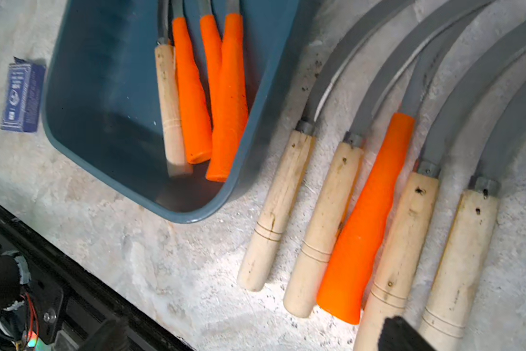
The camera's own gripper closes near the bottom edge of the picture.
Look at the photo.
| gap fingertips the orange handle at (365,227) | 15.8 cm |
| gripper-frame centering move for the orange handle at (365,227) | 8.3 cm to the right and 5.8 cm down |
